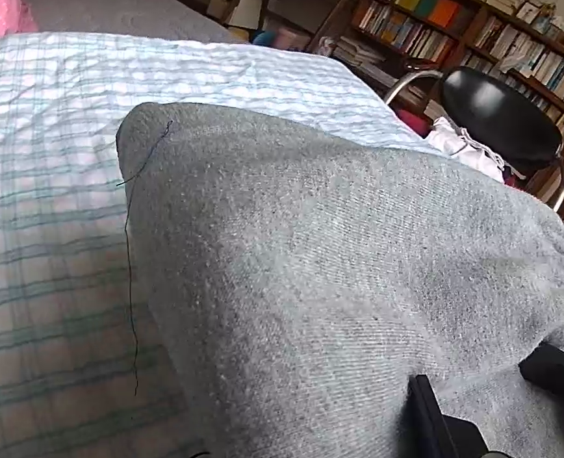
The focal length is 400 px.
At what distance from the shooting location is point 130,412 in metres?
0.186

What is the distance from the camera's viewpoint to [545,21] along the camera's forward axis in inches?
61.52

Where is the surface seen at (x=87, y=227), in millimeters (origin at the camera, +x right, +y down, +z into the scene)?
(-152, -6, 286)

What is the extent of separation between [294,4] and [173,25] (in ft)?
6.035

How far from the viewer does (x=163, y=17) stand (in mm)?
1690

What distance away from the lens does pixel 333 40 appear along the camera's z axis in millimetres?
2526

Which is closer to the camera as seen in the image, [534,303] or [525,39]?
[534,303]

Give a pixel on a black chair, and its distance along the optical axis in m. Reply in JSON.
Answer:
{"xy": [499, 116], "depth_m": 1.102}

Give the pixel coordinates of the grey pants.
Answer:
(356, 272)

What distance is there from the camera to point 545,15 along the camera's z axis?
1.559m

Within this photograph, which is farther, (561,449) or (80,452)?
(80,452)

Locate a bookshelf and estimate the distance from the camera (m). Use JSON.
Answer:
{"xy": [486, 32], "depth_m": 1.837}

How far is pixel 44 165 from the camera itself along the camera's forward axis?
328mm

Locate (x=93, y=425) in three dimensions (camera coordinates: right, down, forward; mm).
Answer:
(-102, 95, 172)

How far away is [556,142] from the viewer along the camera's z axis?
1037 millimetres

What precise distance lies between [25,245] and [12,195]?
0.066m

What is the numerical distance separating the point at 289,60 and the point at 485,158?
0.545 m

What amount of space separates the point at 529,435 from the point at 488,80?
1.277 meters

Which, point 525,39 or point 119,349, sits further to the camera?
point 525,39

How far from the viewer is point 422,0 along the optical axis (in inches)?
83.26
